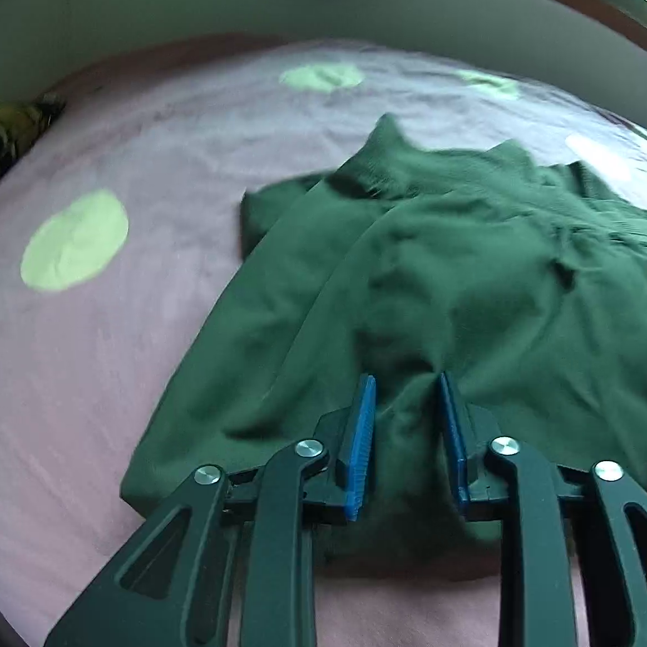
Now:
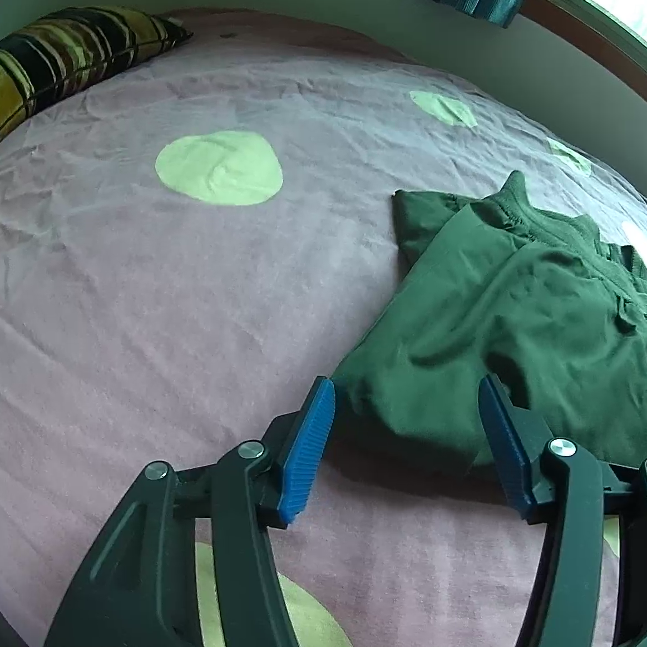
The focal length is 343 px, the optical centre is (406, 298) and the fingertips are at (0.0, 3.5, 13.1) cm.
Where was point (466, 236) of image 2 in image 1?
[300, 229]
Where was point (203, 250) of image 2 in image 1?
[55, 343]
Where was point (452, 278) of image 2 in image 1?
[266, 302]
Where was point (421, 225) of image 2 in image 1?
[263, 227]
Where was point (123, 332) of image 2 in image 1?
[13, 448]
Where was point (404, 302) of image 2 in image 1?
[194, 360]
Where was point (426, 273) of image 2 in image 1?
[231, 306]
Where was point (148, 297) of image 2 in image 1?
[22, 407]
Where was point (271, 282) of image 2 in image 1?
[108, 358]
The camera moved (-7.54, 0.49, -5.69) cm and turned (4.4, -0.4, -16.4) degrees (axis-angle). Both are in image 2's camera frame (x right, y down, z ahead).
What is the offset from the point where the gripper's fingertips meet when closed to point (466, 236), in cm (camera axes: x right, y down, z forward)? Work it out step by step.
Match in image 1: (300, 229)
Lens distortion: small
Corrected for the turn = (300, 229) rotated by (-4.4, 0.4, 16.4) degrees = (324, 230)
Parallax in x = 324 - 466 = -142 px
Pixels from centre = 324 - 406 = -82 px
Depth = (focal length · move right - pixels from centre · move ahead) / parallax = (343 · (-7.54) - (-82) · (-5.69)) / (-142) = (-2586.22 - 466.58) / (-142) = -3052.8 / (-142) = 21.5 cm
Right of the camera = (x - centre x) · depth / focal length = (466 - 406) · 21.5 / 343 = 3.8 cm
Down from the camera = (y - centre y) · depth / focal length = (236 - 298) · 21.5 / 343 = -3.9 cm
From the fingertips = (right, down, depth) - fingertips = (3.8, -3.9, 21.5) - (0.0, 3.5, 13.1) = (3.8, -7.4, 8.4) cm
Between the fingers? no
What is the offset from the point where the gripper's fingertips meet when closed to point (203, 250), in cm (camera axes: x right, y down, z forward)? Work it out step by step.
Match in image 1: (55, 343)
Lens distortion: too large to triangulate
Depth ≈ 16.5 cm
Right of the camera ≈ -11.3 cm
Down from the camera ≈ -2.6 cm
From the fingertips = (right, down, depth) - fingertips = (-11.3, -2.6, 16.5) - (0.0, 3.5, 13.1) = (-11.3, -6.1, 3.4) cm
Between the fingers? no
